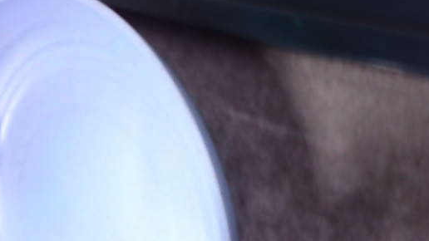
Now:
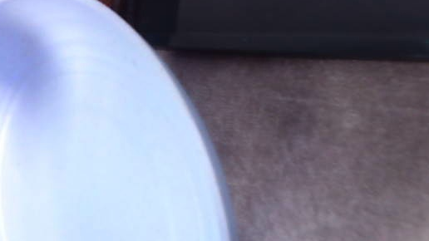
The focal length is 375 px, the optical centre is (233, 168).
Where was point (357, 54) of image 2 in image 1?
[371, 60]
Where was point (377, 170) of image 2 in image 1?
out of view
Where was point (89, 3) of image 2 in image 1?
moved
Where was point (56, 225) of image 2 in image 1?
out of view
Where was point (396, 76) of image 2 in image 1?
out of view
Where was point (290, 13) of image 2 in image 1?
out of view
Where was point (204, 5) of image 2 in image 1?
out of view
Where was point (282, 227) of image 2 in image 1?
out of view
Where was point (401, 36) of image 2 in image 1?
out of view
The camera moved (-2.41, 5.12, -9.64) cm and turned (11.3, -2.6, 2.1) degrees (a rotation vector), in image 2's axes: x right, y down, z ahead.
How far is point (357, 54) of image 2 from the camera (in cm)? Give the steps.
Match in image 1: (371, 60)
Lens distortion: small
With the camera's turn undone = (371, 60) rotated by (-11.3, 2.6, -2.1) degrees = (382, 130)
Disparity in y = 130 - 54 = 76 px
Pixels from centre = 130 - 168 = -38 px
Depth = (focal length * move down - pixels from centre * move ahead) / disparity = (375 * 5.12 - (-38) * (-9.64)) / 76 = (1920 - 366.32) / 76 = 1553.68 / 76 = 20.4 cm
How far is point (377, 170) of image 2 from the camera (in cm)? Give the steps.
Match in image 1: out of view, so can't triangulate
Estimated depth ~ 20.1 cm
